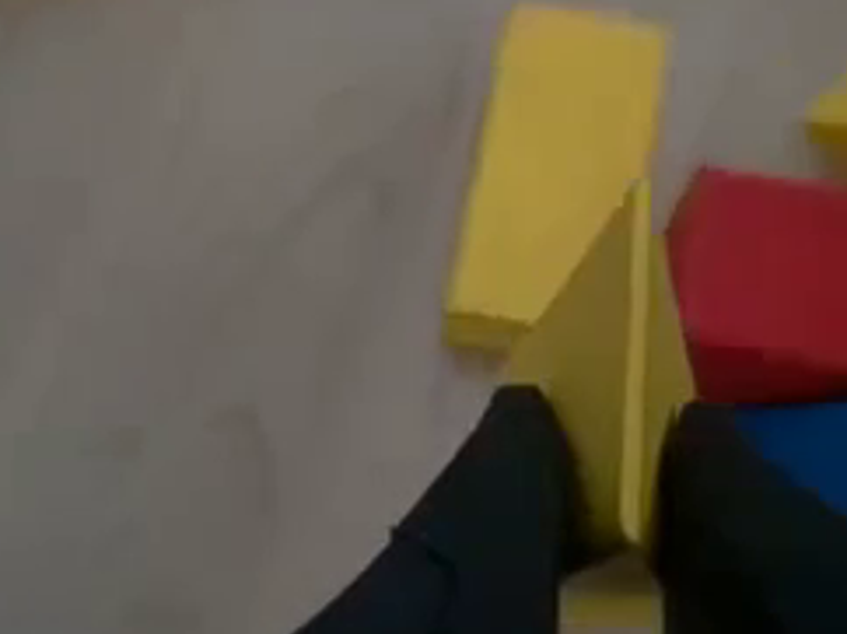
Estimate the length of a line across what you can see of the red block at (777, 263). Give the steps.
True size ≈ 3.3 cm
Edge pixels: (777, 180), (777, 401)
Size in pixels = 401 - 180 = 221 px
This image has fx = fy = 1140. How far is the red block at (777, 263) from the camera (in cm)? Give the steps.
Depth = focal length * true size / size in pixels = 1140 * 3.3 / 221 = 17.0 cm
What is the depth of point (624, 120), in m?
0.19
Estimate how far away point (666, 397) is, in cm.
9.8
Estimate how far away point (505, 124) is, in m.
0.19
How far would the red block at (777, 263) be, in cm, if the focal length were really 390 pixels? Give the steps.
Depth = focal length * true size / size in pixels = 390 * 3.3 / 221 = 5.8 cm
